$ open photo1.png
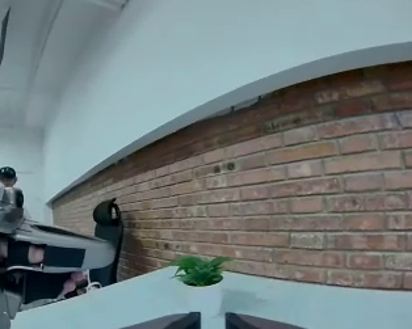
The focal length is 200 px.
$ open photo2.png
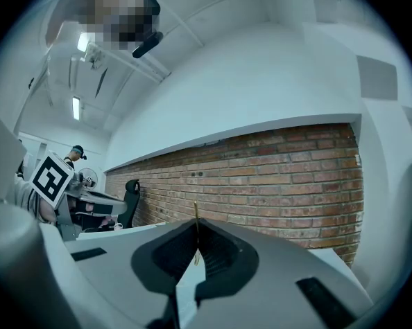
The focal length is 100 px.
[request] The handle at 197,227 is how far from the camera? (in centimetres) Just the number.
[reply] 9.9
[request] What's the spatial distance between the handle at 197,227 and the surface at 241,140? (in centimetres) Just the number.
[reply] 66.2
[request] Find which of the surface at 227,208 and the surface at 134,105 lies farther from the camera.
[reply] surface at 134,105
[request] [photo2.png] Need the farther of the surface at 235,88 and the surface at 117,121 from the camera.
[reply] surface at 117,121
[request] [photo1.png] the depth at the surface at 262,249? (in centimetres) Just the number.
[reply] 66.1
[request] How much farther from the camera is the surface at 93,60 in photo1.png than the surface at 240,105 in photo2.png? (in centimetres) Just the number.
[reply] 120.3
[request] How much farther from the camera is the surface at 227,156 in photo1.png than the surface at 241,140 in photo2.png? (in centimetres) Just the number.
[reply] 14.9
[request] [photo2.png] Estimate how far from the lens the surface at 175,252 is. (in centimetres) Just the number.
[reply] 6.8
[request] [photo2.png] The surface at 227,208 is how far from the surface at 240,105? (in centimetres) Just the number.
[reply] 63.6
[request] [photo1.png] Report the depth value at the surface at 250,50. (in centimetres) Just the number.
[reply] 65.2
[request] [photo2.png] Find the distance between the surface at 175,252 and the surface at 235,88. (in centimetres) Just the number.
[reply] 84.0
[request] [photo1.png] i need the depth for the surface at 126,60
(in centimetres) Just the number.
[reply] 126.0
